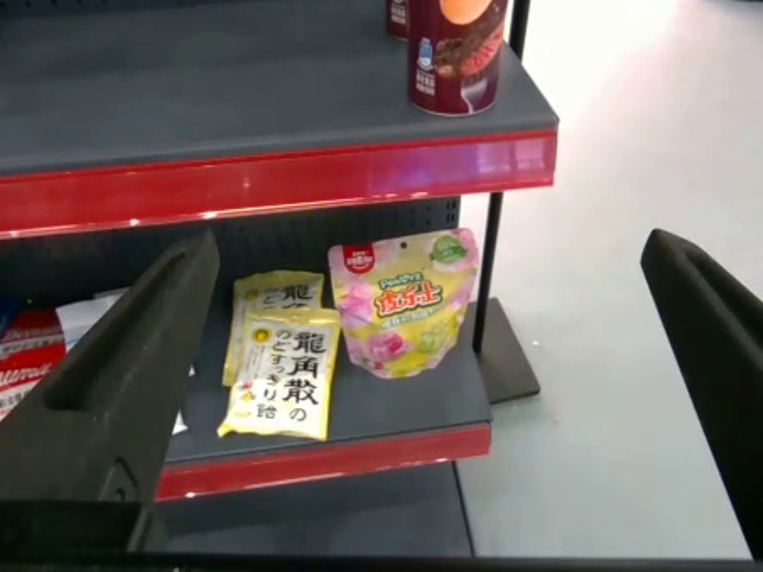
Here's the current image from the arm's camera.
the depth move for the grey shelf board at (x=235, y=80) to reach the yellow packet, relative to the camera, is farther
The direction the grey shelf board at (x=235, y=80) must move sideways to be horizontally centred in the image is right.
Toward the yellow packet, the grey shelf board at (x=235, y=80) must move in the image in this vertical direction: down.
